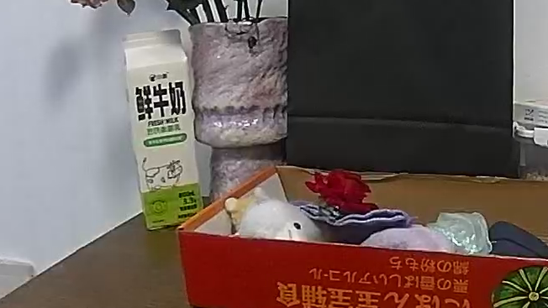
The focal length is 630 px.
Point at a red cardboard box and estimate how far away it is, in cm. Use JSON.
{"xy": [386, 294], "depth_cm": 48.1}
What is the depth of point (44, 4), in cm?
86.5
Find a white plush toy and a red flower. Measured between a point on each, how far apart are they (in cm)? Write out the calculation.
White plush toy: pixel (274, 220), depth ≈ 49.3 cm
Red flower: pixel (344, 189), depth ≈ 51.8 cm
Gap across the image ≈ 6.1 cm
Depth gap = 51.8 - 49.3 = 2.5 cm
Total distance = sqrt(gap across the image^2 + depth gap^2) = sqrt(6.1^2 + 2.5^2) = 6.6 cm
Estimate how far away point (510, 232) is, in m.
0.570
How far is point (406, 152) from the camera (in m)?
0.680
